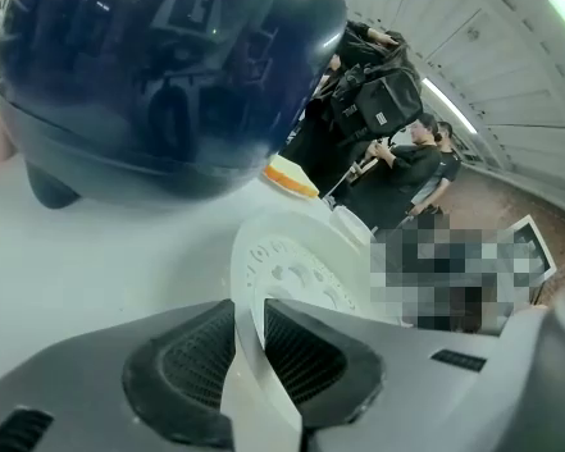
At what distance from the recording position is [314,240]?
202 mm

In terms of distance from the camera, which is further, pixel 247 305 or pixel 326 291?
pixel 326 291

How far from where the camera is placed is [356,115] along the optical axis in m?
0.794

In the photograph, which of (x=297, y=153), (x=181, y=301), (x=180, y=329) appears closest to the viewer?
(x=180, y=329)

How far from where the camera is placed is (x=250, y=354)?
101 millimetres

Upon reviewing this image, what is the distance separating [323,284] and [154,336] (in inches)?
6.65

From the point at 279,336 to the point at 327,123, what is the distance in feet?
3.267

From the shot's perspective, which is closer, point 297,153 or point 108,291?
point 108,291

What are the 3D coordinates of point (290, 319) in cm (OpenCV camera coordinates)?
(0.5, 4.6, 9.2)

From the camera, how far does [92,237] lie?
0.100 m

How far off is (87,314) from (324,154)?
1031 mm

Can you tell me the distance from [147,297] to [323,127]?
1005 mm

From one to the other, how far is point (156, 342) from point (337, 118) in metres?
0.997

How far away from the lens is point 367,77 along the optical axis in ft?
2.324

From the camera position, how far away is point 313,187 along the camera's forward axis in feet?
1.277

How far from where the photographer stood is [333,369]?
6.8 centimetres

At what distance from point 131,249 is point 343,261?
20.9 centimetres

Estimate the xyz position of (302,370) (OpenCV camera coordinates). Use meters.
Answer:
(0.012, 0.069, 0.083)

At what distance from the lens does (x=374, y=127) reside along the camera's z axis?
78.4 cm

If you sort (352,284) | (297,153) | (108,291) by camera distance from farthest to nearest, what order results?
(297,153) > (352,284) > (108,291)

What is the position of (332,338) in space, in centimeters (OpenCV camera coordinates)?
(2.1, 4.6, 7.5)

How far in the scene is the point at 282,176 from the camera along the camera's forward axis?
33.9cm

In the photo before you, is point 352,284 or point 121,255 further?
point 352,284
